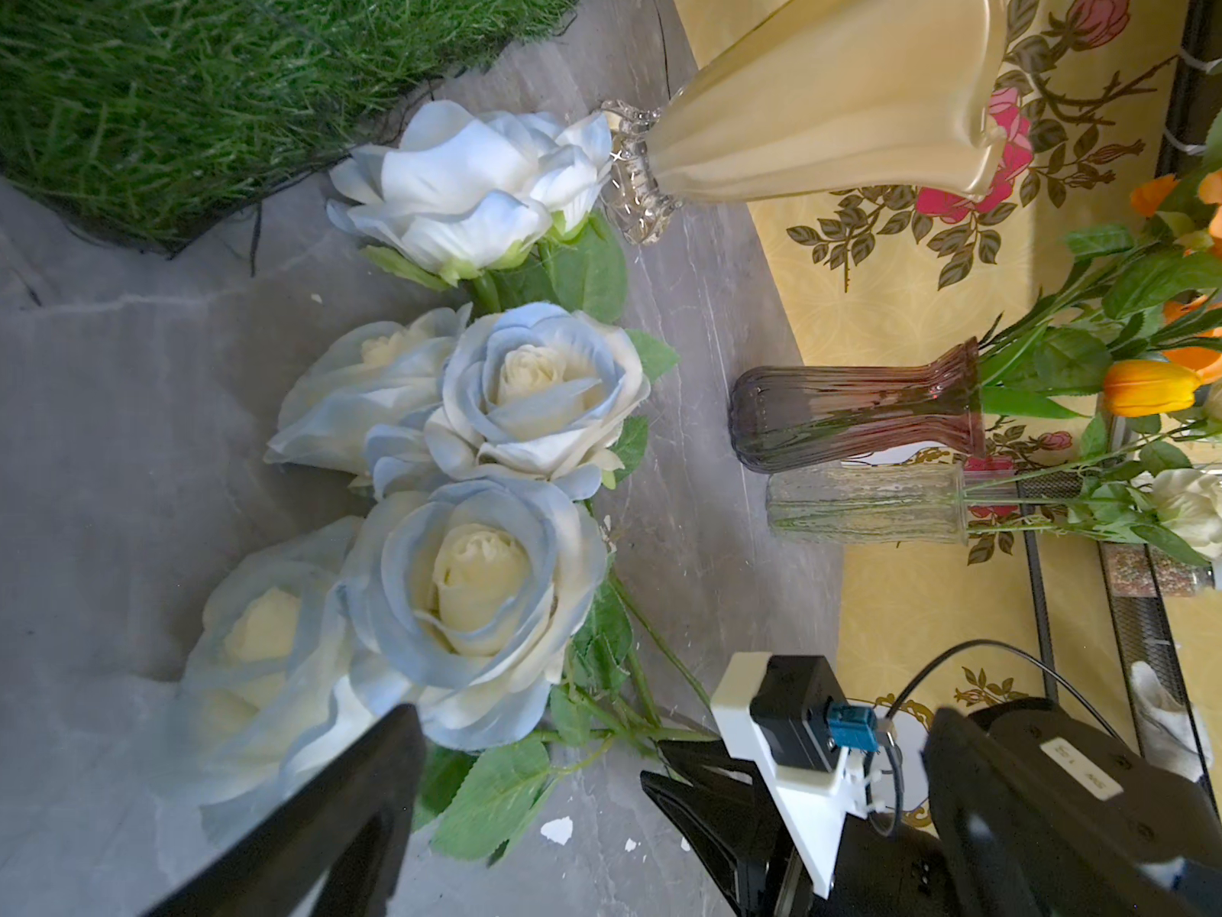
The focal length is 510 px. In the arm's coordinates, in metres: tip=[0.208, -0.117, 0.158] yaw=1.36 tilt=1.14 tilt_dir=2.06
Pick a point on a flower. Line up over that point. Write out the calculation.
Flower: at (476, 568)
Going straight down, the gripper lands at: (399, 672)
Gap right in the picture ≈ 0.017 m
Gap up in the picture ≈ 0.024 m
Picture right, in the arm's axes = (cos(yaw), sin(yaw)) = (cos(1.36), sin(1.36)) = (0.209, 0.978)
Picture up, in the arm's axes = (-sin(yaw), cos(yaw)) = (-0.978, 0.209)
Move = gap right · picture right + gap up · picture up = 0.017 · (0.209, 0.978) + 0.024 · (-0.978, 0.209) = (-0.020, 0.022) m
Target = tip + move = (0.208, -0.117) + (-0.020, 0.022) = (0.188, -0.095) m
Distance to move = √((-0.020)² + 0.022²) = 0.030 m
Lined up before moving (within 0.02 m)? 0.030 ≥ 0.02, so no
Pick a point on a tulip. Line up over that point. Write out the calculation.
Tulip: at (1148, 387)
Going straight down, the gripper lands at: (399, 672)
Gap right in the picture ≈ 0.332 m
Gap up in the picture ≈ 0.116 m
Picture right, in the arm's axes = (cos(yaw), sin(yaw)) = (cos(1.36), sin(1.36)) = (0.209, 0.978)
Picture up, in the arm's axes = (-sin(yaw), cos(yaw)) = (-0.978, 0.209)
Move = gap right · picture right + gap up · picture up = 0.332 · (0.209, 0.978) + 0.116 · (-0.978, 0.209) = (-0.044, 0.349) m
Target = tip + move = (0.208, -0.117) + (-0.044, 0.349) = (0.164, 0.232) m
Distance to move = √((-0.044)² + 0.349²) = 0.352 m
Lined up before moving (within 0.02 m)? 0.352 ≥ 0.02, so no
